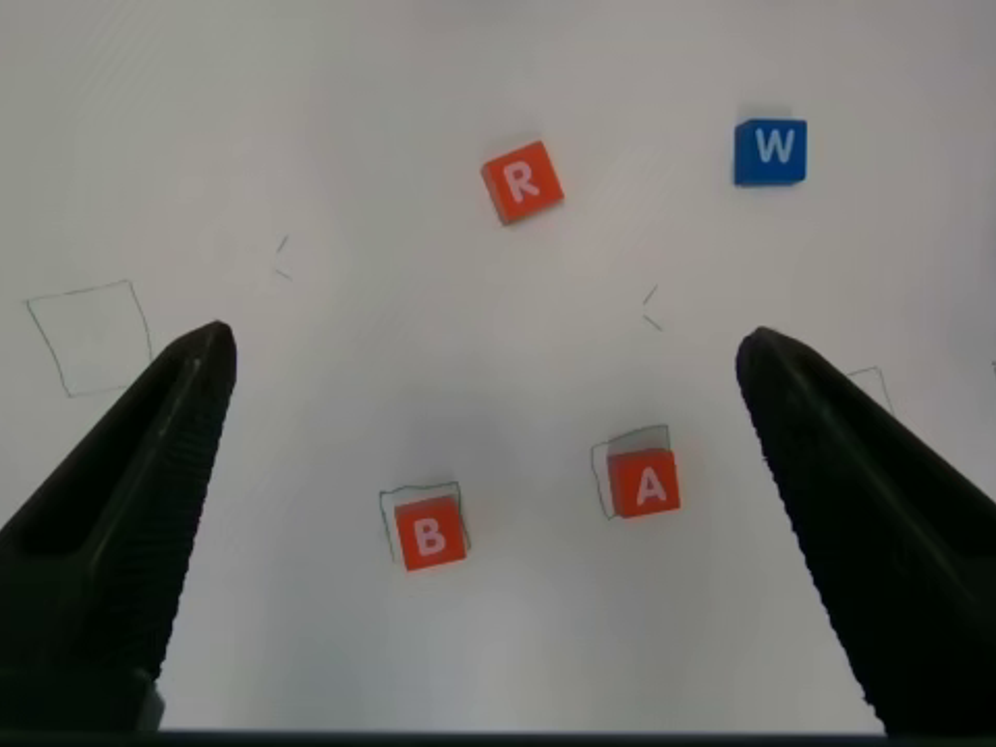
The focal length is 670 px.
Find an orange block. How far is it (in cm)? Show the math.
Location: (430, 528)
Edges: (424, 500), (437, 563)
Apparent size = sqrt((437 - 424)**2 + (563 - 500)**2) = 64 px
Real size ~ 3.1 cm
Distance = focal length * real size / apparent size = 670 * 3.1 / 64 = 32.5 cm
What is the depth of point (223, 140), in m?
0.317
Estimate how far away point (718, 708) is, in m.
0.355
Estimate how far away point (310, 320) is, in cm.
32.5
